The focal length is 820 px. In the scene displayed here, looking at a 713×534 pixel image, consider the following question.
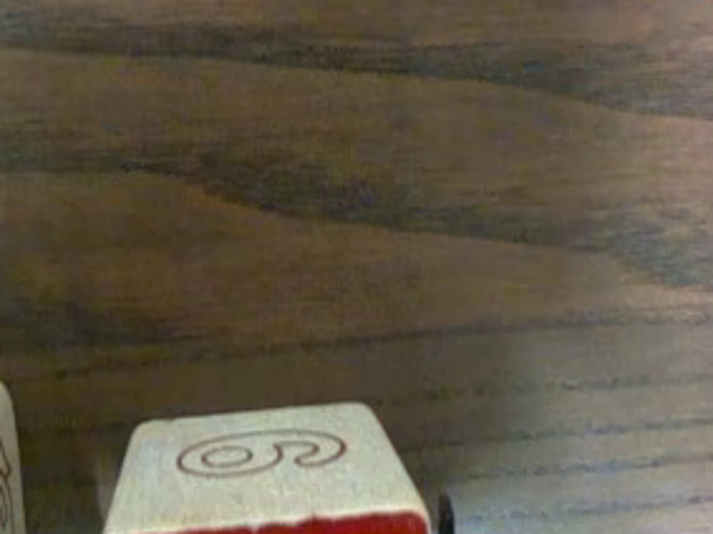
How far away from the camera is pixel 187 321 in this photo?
0.097 metres

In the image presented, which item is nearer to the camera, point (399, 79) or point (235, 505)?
point (235, 505)

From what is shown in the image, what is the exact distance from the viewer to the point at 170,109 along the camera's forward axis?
3.66 inches

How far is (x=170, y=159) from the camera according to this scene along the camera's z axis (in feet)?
0.308

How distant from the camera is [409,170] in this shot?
98 millimetres

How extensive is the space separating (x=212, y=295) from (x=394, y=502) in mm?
36

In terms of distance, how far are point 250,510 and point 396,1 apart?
5.8cm

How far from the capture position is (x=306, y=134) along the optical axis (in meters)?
0.096

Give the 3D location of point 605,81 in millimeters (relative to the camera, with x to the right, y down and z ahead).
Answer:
(28, -21, 101)

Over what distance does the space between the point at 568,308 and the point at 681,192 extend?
0.062ft

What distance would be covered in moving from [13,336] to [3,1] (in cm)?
3.8

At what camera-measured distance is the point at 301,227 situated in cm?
9.7

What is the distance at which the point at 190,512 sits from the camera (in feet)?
0.239

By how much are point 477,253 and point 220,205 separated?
31mm

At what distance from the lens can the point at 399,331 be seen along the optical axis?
101mm

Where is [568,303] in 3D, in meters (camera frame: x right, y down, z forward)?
(0.026, 0.005, 0.104)

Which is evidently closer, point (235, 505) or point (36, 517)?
point (235, 505)

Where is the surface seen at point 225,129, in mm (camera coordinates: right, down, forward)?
(-15, -16, 94)

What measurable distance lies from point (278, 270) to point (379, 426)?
0.022m

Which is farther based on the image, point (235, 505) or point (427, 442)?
point (427, 442)

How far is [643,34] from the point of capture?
10.1 cm
